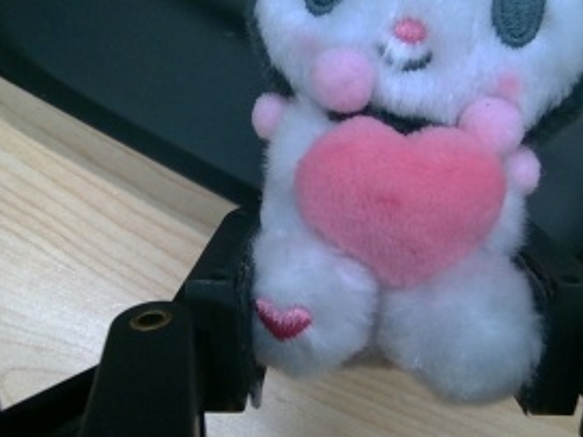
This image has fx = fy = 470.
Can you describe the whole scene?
A white plush toy with a pink heart on its front sits between the black jaws of a gripper. Behind it are a light wood-grain surface and a large dark object. The top of the toy's head is out of view.

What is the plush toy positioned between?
The black gripper jaws

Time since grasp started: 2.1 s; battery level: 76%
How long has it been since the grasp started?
2.1 s

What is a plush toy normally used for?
It is normally used for cuddling, playing with or decoration.

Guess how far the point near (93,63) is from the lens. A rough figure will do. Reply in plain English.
Looks like 0.19 meters.

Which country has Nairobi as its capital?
Kenya

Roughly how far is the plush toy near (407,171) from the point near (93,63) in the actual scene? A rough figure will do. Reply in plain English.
Close to 0.17 meters.

